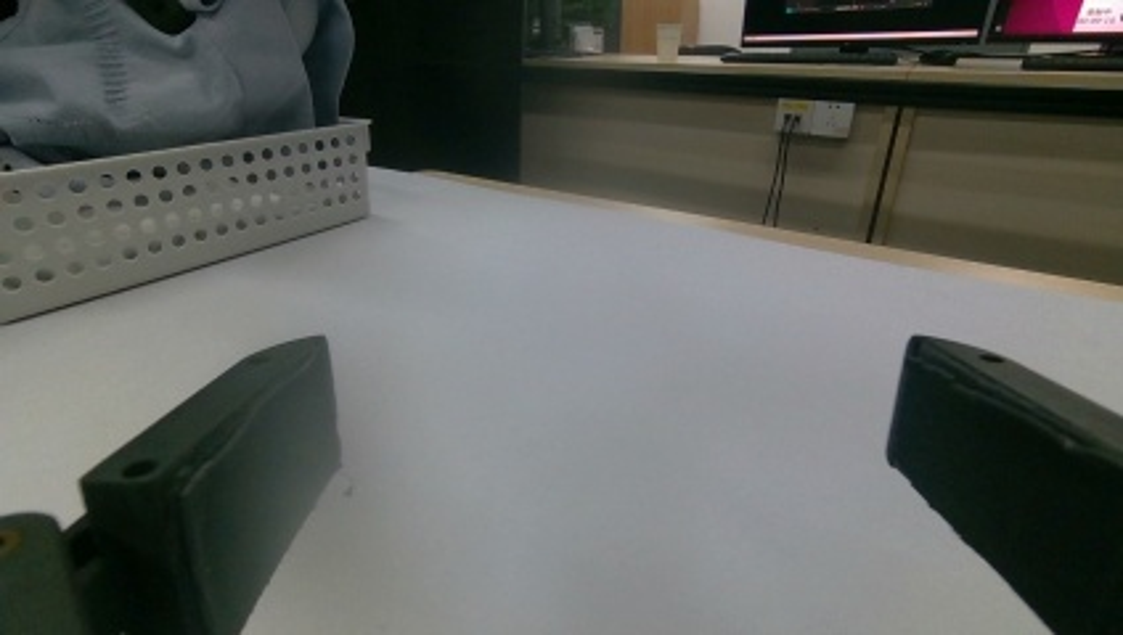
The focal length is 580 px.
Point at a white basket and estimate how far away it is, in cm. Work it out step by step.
Location: (117, 220)
Opposite edges: (173, 151), (190, 266)
Span in the image = sqrt((190 - 173)**2 + (266 - 151)**2) = 116 px
Real span ~ 7.8 cm
Depth = focal length * real span / span in the image = 580 * 7.8 / 116 = 39.0 cm
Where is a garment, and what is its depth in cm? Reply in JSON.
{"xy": [115, 85], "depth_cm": 38.2}
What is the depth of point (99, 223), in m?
0.351
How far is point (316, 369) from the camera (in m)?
0.082
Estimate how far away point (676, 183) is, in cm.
160.1
